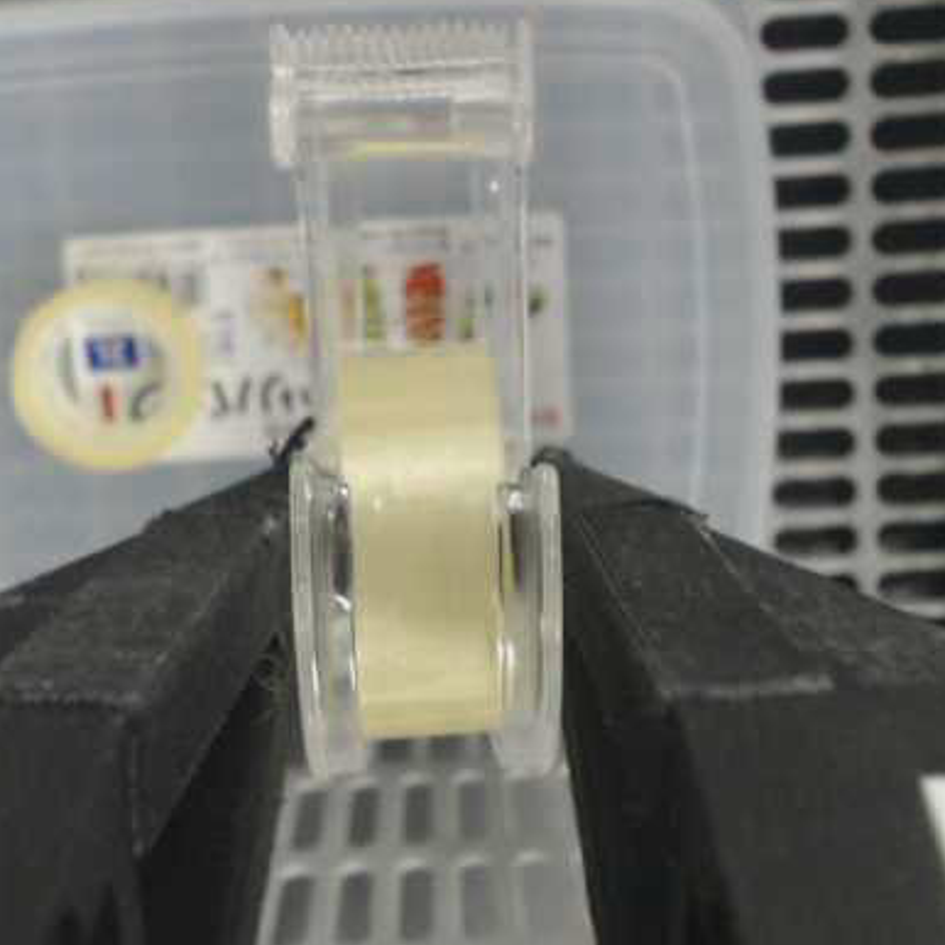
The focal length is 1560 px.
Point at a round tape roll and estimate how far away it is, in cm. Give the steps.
Pixel: (106, 361)
Edges: (13, 375), (204, 375)
Span in the image = 204 - 13 = 191 px
Actual span ≈ 4.2 cm
Depth = focal length * actual span / span in the image = 1560 * 4.2 / 191 = 34.3 cm
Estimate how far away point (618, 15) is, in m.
0.348
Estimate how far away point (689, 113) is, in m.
0.351
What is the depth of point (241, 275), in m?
0.355
